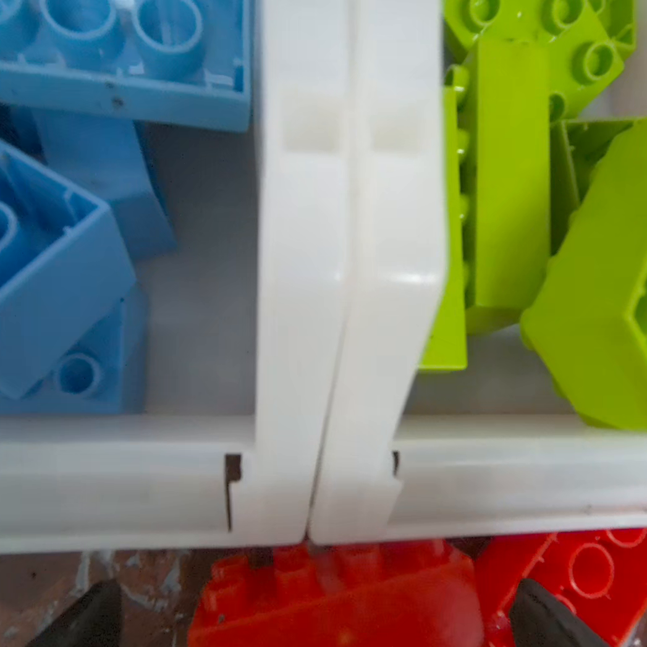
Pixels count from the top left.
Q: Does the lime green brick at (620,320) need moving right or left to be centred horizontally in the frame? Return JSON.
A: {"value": "left"}
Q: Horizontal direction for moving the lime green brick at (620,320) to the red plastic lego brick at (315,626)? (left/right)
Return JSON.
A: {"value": "left"}
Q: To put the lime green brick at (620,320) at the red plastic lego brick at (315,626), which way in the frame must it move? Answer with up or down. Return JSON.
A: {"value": "down"}
